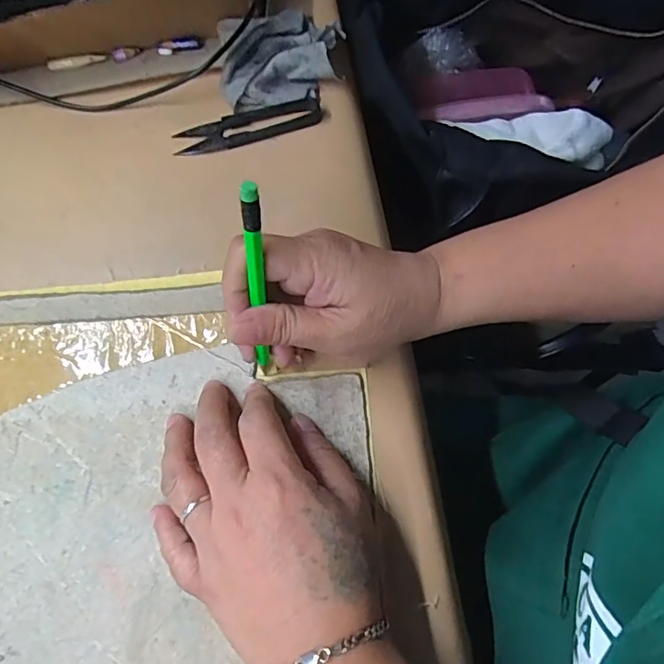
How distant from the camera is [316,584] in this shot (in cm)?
20.1

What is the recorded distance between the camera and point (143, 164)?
34.1 centimetres

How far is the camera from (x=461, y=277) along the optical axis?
0.251 meters

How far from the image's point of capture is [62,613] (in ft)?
0.789

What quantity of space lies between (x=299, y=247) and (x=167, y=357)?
0.111m

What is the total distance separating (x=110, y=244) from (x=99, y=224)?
1.8 cm

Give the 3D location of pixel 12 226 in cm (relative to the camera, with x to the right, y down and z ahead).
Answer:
(-20.2, -6.7, 32.6)

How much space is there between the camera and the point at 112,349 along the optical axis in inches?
11.36

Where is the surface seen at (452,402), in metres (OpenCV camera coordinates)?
(0.093, 0.055, 0.397)

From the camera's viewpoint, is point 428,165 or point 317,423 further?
point 428,165

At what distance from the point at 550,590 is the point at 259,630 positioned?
13.0 centimetres

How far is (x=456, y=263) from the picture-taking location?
0.835 feet

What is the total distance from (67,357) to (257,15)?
0.267m

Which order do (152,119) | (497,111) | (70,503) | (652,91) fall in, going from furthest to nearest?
(652,91) > (497,111) > (152,119) > (70,503)

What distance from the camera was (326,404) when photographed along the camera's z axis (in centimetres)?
27.3

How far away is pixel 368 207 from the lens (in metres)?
0.328

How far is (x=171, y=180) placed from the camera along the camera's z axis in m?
0.333

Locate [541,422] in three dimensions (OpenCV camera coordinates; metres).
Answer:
(0.137, 0.059, 0.336)

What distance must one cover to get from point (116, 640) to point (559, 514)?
0.219m

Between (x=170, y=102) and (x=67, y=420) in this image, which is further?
(x=170, y=102)

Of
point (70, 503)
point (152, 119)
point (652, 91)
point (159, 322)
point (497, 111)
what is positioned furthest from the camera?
point (652, 91)

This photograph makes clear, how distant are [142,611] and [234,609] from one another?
0.192ft

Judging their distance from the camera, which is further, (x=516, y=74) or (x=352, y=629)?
(x=516, y=74)
